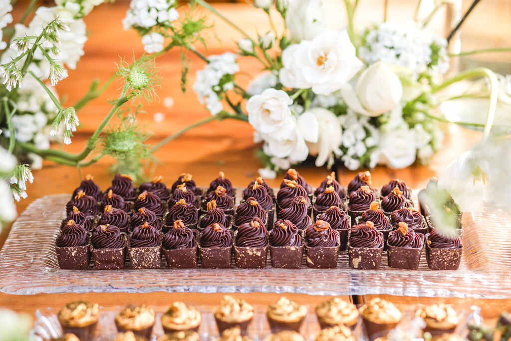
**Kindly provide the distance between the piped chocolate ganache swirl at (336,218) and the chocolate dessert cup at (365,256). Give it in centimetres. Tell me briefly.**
Estimated: 4.7cm.

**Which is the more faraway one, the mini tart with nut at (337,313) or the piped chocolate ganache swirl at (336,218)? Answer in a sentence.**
My answer is the piped chocolate ganache swirl.

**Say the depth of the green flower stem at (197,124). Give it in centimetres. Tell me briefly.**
83.7cm.

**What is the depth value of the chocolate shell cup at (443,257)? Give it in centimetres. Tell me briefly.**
64.1cm, roughly.

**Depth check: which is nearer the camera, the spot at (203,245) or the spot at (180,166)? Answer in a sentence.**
That would be the spot at (203,245).

